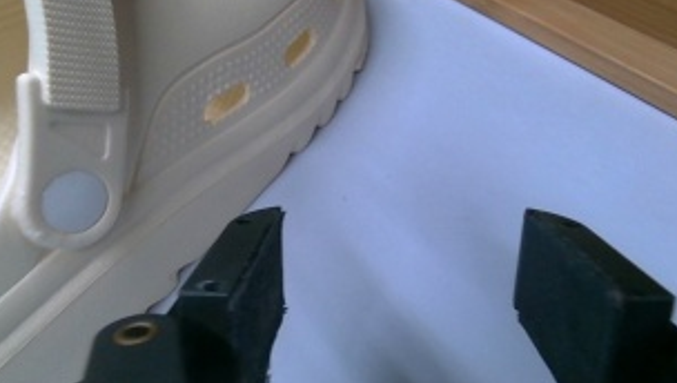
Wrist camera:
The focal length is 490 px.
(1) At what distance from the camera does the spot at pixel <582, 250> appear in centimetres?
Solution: 7.9 cm.
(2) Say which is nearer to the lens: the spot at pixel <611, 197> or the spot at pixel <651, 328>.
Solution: The spot at pixel <651, 328>.
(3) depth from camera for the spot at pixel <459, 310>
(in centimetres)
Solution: 14.6 cm.
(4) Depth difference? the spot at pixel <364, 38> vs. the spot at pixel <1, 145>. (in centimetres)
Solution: 3.5 cm.
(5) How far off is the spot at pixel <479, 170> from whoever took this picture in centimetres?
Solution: 17.2 cm.
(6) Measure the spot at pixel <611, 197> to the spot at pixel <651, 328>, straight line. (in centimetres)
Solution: 10.3 cm.
